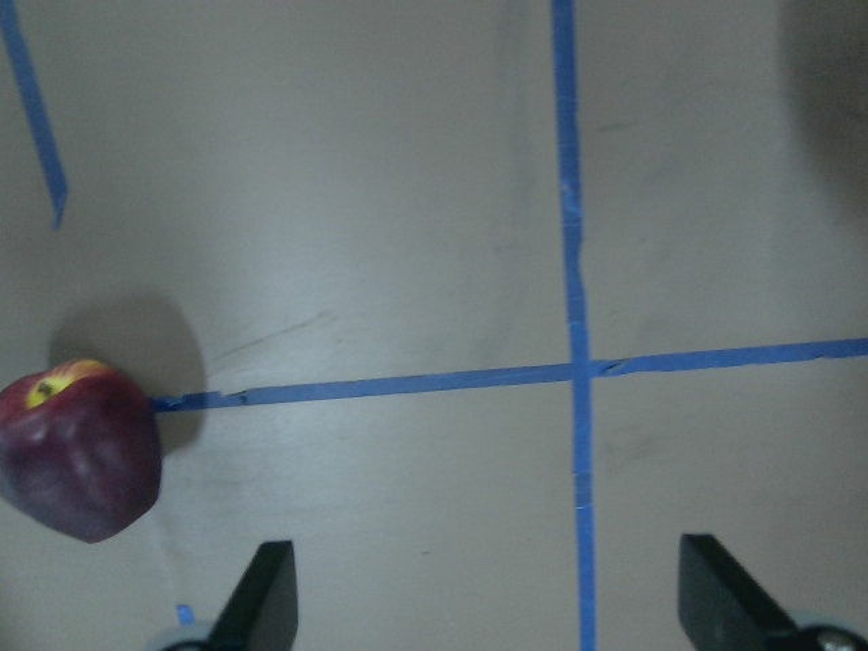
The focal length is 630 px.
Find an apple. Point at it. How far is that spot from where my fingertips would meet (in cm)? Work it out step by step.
Where the fingertips would meet: at (483, 552), depth ≈ 16.0 cm
Apple: at (79, 440), depth ≈ 28.0 cm
Forward = object depth - fingertip depth = 28.0 - 16.0 = 12.0 cm
Right of the fingertips ≈ -17.1 cm
Down from the fingertips ≈ -0.7 cm
Distance = sqrt(forward^2 + right^2 + down^2) = sqrt(12.0^2 + (-17.1)^2 + (-0.7)^2) = 20.9 cm
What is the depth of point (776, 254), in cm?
30.2
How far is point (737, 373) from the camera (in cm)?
32.4
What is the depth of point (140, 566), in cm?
37.7
